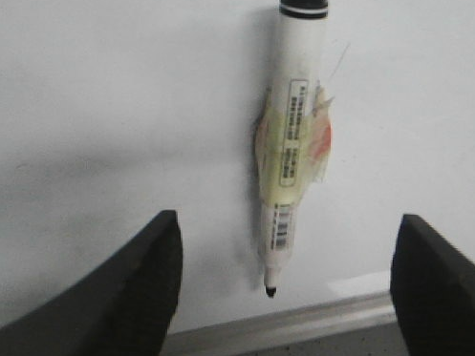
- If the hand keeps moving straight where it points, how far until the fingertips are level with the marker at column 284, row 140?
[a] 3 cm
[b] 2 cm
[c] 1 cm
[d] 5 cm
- [d] 5 cm
